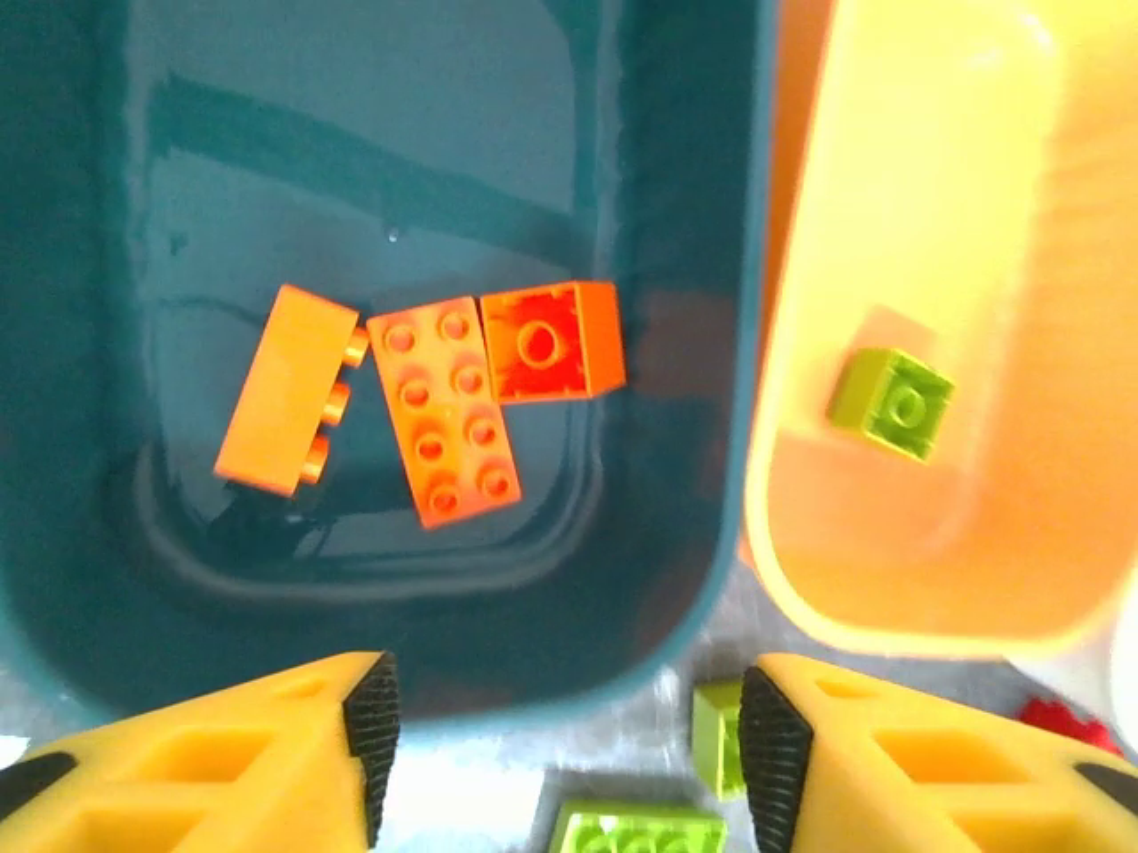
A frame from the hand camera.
If the orange brick @ (x=555, y=347) had been mistakenly moved to exactly where the small green lego @ (x=891, y=398) is, which way would it need to go back in the image, left or right?

left

Someone faces the lens and wants the small green lego @ (x=891, y=398). Starting from the orange brick @ (x=555, y=347), which way should they reach, their left or right?

left

Were the photo reflected across its horizontal midline, where would the orange bin @ (x=953, y=217) end up, left or right?

right

If the goal is to get the orange lego @ (x=274, y=448) farther from the photo's vertical midline, should I tap its left or right side?

right

A puck slides from the orange bin @ (x=953, y=217) horizontally toward the right border of the image. Will it go over the image's central vertical line?

no

